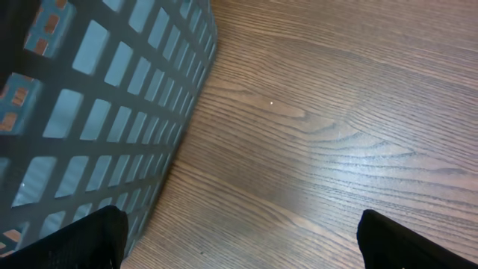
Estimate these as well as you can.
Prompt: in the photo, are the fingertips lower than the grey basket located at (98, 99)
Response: yes

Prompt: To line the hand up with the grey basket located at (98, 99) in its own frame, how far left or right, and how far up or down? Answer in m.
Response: left: 0.08 meters, up: 0.03 meters

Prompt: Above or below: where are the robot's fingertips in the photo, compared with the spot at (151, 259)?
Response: above

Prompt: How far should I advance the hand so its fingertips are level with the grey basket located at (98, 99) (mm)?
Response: approximately 67 millimeters

